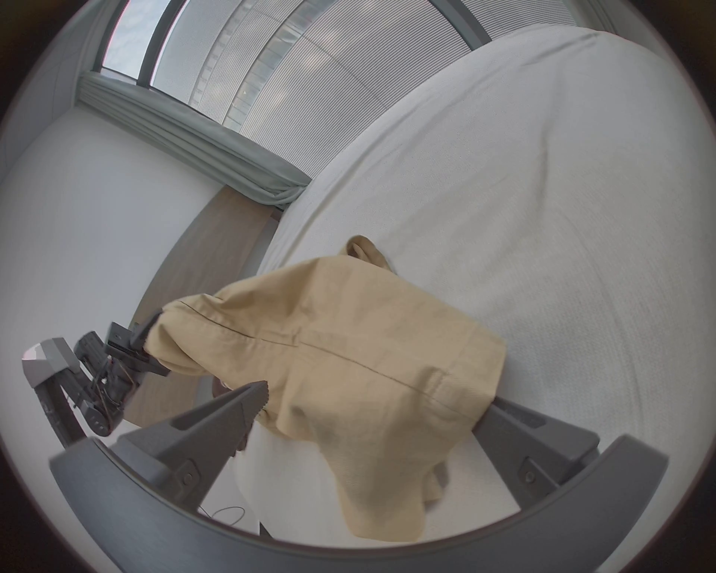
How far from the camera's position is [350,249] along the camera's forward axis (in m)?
0.217

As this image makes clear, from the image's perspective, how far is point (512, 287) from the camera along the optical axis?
0.376 ft

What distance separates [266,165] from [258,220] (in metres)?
0.361

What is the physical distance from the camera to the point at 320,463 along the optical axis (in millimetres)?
163

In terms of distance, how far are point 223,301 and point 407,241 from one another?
0.242 metres

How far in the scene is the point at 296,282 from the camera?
0.789ft

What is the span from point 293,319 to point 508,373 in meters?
0.227

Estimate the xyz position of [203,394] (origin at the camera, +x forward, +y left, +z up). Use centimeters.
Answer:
(63.7, 67.6, -47.1)

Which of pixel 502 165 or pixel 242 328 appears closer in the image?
pixel 502 165

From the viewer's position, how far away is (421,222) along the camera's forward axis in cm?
21.4

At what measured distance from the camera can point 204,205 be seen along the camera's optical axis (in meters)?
0.946

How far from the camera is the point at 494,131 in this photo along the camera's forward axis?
176mm

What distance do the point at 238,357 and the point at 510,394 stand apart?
26.3cm

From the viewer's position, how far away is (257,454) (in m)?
0.257

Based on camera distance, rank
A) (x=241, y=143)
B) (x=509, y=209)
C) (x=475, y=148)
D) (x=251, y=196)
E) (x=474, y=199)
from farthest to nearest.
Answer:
(x=251, y=196), (x=241, y=143), (x=475, y=148), (x=474, y=199), (x=509, y=209)

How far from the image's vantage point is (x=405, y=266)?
205 millimetres

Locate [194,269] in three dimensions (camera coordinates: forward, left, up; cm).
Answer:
(80.2, 83.5, 9.1)

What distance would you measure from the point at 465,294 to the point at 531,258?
0.191 feet

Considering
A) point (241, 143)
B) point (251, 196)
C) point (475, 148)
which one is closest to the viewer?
point (475, 148)

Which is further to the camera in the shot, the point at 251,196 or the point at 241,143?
the point at 251,196

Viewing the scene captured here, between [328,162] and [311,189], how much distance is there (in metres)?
0.354

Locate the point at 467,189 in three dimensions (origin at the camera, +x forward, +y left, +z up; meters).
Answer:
(0.180, -0.119, 0.106)

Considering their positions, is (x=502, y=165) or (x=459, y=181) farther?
(x=459, y=181)
